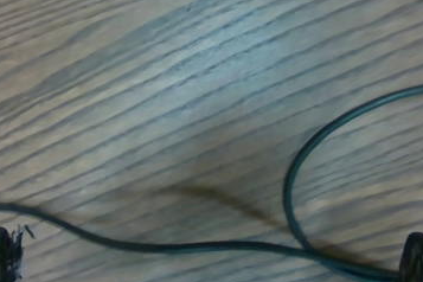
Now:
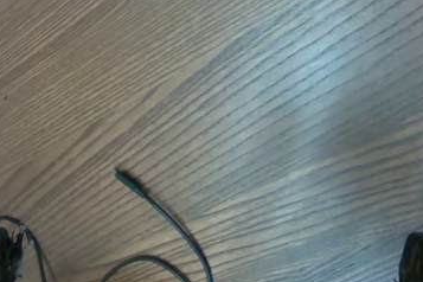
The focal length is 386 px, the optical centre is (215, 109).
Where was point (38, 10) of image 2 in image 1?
out of view
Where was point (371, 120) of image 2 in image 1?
out of view
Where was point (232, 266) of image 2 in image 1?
out of view
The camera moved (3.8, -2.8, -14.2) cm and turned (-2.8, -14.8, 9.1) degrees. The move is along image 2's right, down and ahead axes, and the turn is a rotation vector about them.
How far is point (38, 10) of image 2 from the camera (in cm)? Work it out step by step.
In image 1: out of view, so can't triangulate
Estimated depth ≈ 38.5 cm
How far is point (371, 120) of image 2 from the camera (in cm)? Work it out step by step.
In image 1: out of view, so can't triangulate
Estimated depth ≈ 29.3 cm
